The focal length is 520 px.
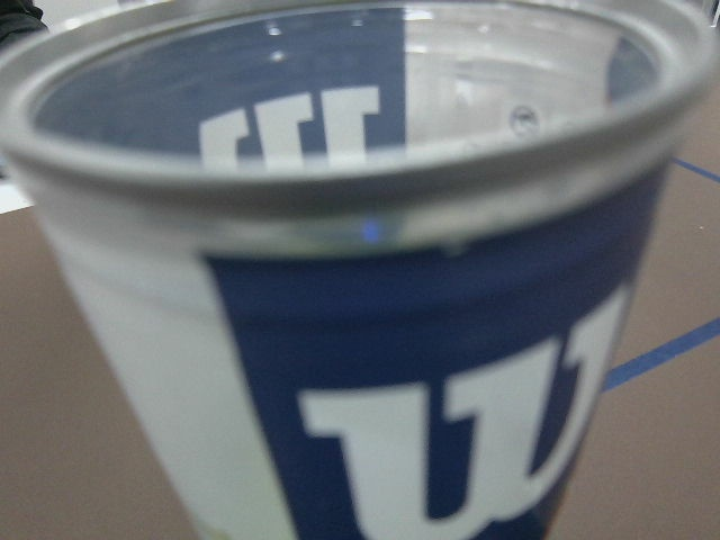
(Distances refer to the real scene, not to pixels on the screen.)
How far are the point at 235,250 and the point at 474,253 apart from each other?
0.082m

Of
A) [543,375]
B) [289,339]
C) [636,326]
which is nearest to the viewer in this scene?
[289,339]

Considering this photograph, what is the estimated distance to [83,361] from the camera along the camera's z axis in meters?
0.319

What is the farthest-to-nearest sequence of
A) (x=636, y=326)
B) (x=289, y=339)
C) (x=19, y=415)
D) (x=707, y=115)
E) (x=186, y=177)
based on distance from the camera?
(x=707, y=115) > (x=636, y=326) > (x=19, y=415) > (x=186, y=177) > (x=289, y=339)

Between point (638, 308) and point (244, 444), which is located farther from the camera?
point (638, 308)

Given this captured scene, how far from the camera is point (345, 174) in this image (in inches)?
6.55

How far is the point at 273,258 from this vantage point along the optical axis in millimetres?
149

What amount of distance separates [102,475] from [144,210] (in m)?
0.149

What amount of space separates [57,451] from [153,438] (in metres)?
0.050

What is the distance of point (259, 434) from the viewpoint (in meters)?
0.161

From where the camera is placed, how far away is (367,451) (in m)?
0.151

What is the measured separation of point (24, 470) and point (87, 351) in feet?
0.273

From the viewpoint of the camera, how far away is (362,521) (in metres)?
0.154

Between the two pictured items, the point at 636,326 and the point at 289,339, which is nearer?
the point at 289,339

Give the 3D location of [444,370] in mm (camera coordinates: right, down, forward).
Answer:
(27, 31, 164)

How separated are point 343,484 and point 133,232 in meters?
0.115

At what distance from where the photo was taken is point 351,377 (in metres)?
0.149

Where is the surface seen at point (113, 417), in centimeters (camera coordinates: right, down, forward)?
(-13.4, 7.9, 28.3)

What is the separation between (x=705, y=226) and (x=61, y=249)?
0.491 metres

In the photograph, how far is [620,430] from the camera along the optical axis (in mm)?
258

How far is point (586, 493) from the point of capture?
9.18 inches

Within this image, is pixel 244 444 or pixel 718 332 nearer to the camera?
pixel 244 444

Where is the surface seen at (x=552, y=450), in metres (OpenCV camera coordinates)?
(0.070, 0.065, 0.189)
